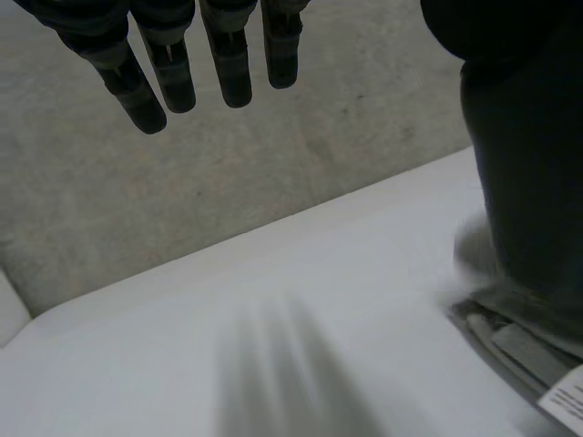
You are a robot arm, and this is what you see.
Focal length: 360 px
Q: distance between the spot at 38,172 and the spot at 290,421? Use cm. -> 59.9 cm
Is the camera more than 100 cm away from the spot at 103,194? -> nope
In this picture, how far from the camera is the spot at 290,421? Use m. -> 0.229 m
